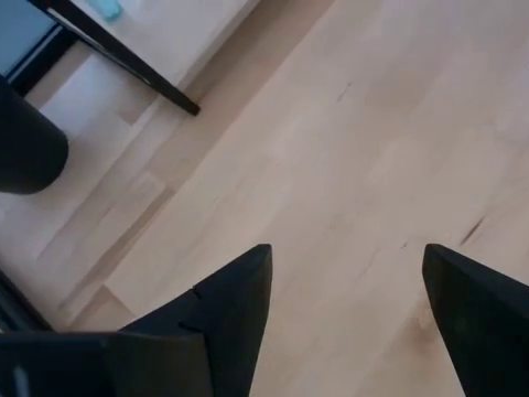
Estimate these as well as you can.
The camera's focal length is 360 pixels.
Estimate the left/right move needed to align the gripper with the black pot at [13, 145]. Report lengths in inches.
left 11.0 in
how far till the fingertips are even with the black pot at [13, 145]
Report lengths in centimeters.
21.5 cm
